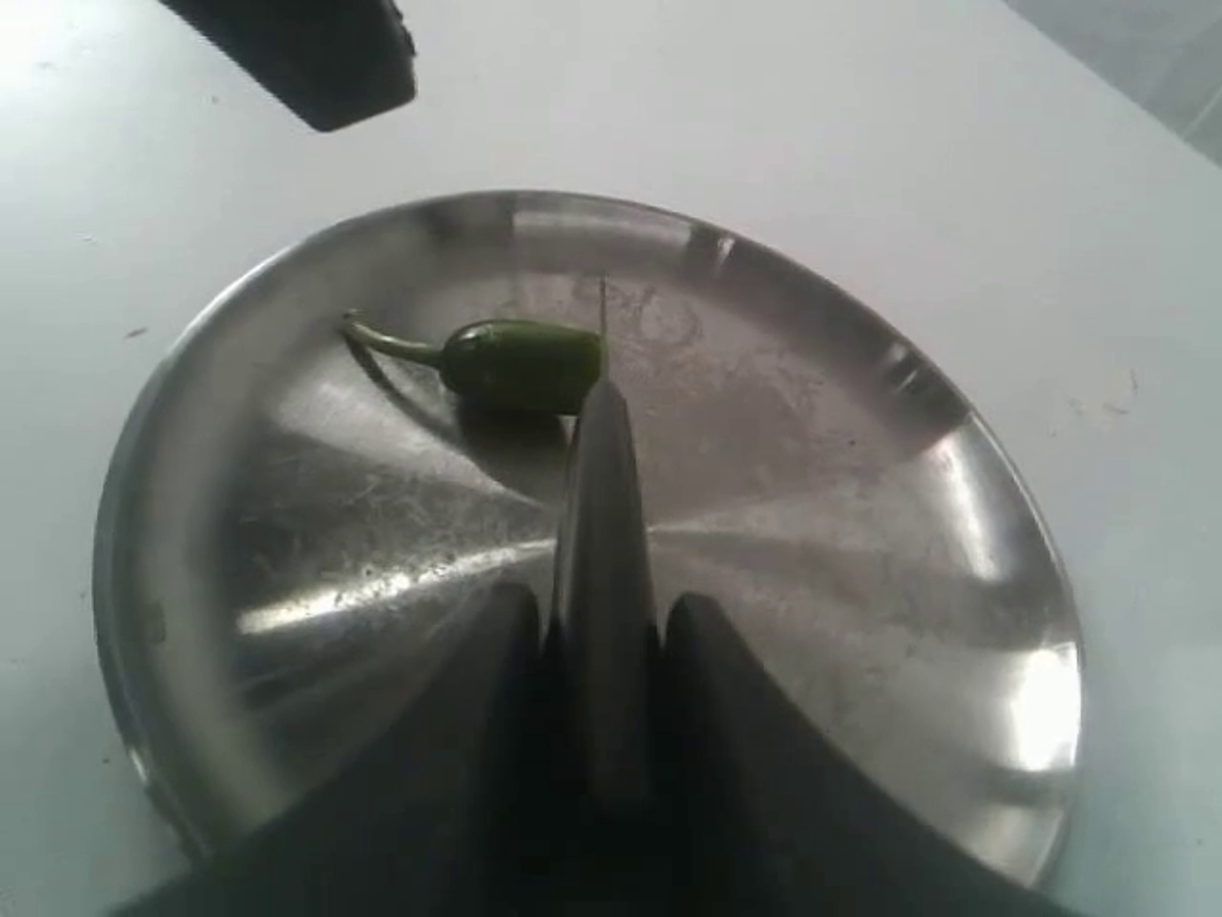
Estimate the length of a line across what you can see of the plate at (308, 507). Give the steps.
Real size ~ 26.0 cm
Edges: (101, 511), (1053, 548)
Size in the image = sqrt((1053 - 101)**2 + (548 - 511)**2) = 953 px
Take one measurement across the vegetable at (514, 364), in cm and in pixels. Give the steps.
Real size ~ 6.5 cm
Edges: (387, 354), (600, 371)
Size in the image = sqrt((600 - 387)**2 + (371 - 354)**2) = 214 px
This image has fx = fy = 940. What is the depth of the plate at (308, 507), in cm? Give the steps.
Depth = focal length * real size / size in the image = 940 * 26.0 / 953 = 25.6 cm
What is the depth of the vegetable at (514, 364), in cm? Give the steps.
Depth = focal length * real size / size in the image = 940 * 6.5 / 214 = 28.6 cm
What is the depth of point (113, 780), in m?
0.197
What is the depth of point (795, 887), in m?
0.061
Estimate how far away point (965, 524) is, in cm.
29.1
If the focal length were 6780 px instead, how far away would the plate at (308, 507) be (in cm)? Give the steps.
Depth = focal length * real size / size in the image = 6780 * 26.0 / 953 = 185.0 cm
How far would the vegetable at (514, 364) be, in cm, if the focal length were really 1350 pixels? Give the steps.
Depth = focal length * real size / size in the image = 1350 * 6.5 / 214 = 41.0 cm
